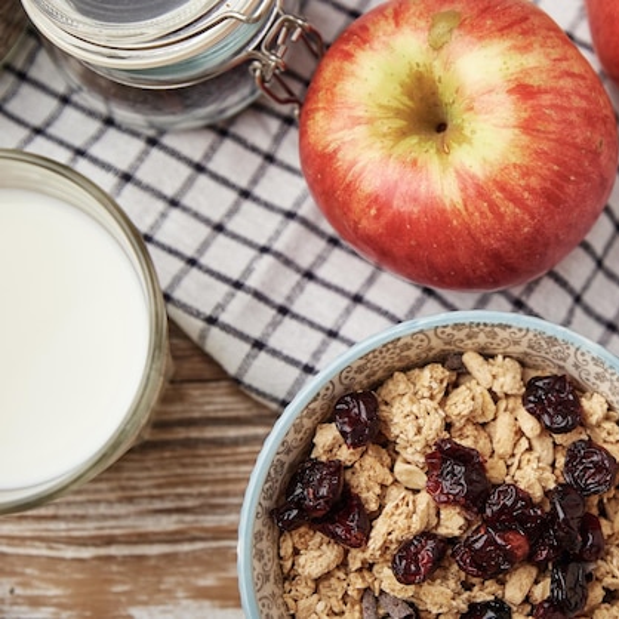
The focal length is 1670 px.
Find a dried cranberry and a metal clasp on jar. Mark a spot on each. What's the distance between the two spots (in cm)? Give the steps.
Dried cranberry: pixel (489, 551), depth ≈ 39.7 cm
Metal clasp on jar: pixel (280, 58), depth ≈ 41.9 cm
Difference across the image ≈ 13.2 cm
Depth difference = 41.9 - 39.7 = 2.2 cm
Distance = sqrt(difference across the image^2 + depth difference^2) = sqrt(13.2^2 + 2.2^2) = 13.4 cm
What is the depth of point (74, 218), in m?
0.424
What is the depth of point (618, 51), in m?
0.428
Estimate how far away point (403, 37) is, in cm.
40.6
